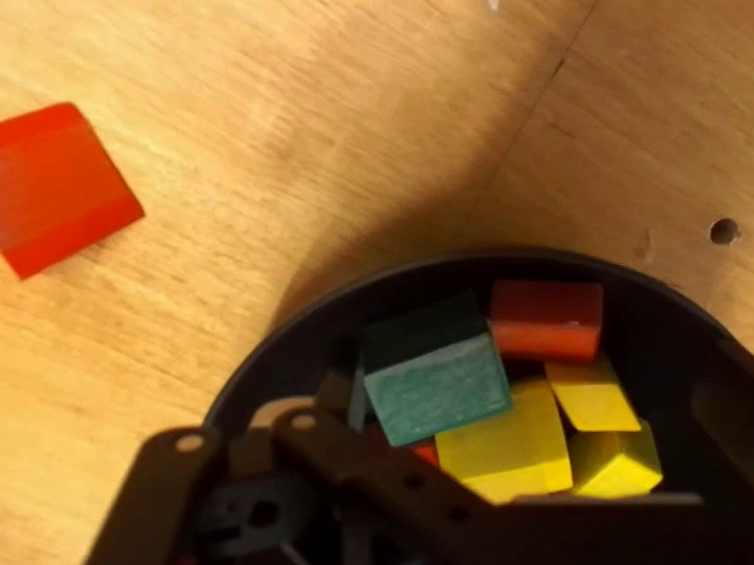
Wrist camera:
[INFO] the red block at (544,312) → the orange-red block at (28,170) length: 6.0 inches
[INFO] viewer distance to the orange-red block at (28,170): 6.9 inches
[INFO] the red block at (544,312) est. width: 1.3 inches
